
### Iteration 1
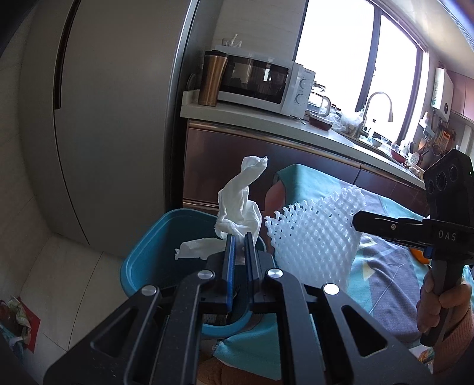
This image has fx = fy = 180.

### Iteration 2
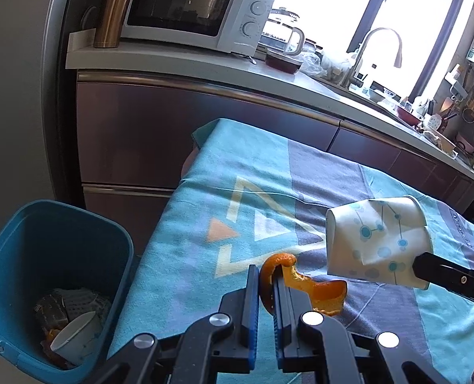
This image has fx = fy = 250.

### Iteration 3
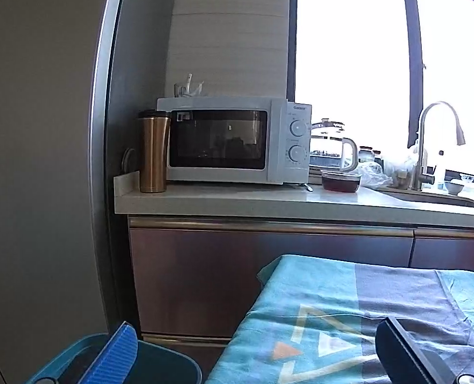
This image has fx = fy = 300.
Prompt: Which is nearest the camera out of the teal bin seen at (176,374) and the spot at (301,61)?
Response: teal bin seen at (176,374)

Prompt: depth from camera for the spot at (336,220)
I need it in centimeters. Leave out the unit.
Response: 66.8

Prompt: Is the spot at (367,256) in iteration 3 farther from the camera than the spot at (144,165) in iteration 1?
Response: Yes

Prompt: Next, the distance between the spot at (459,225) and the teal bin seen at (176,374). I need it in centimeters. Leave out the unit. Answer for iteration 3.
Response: 80.0

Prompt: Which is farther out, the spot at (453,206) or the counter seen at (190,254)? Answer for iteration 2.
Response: spot at (453,206)

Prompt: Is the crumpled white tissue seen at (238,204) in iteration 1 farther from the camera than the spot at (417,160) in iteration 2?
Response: No

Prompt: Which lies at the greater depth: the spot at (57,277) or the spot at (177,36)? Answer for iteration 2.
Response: spot at (177,36)

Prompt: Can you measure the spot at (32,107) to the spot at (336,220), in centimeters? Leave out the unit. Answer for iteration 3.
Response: 74.8

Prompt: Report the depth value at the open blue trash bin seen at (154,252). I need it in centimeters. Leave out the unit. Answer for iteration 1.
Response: 27.9

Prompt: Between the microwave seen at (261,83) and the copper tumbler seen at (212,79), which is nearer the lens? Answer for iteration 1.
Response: copper tumbler

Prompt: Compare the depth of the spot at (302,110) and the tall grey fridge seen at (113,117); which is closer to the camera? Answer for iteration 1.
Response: tall grey fridge seen at (113,117)

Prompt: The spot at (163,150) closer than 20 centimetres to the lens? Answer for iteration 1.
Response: No

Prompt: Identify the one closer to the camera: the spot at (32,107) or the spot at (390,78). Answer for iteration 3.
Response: spot at (32,107)

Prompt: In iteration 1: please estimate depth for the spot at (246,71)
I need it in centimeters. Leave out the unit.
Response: 62.6

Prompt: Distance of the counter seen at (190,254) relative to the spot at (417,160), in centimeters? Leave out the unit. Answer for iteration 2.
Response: 102.3

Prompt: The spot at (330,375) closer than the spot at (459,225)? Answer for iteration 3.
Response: Yes

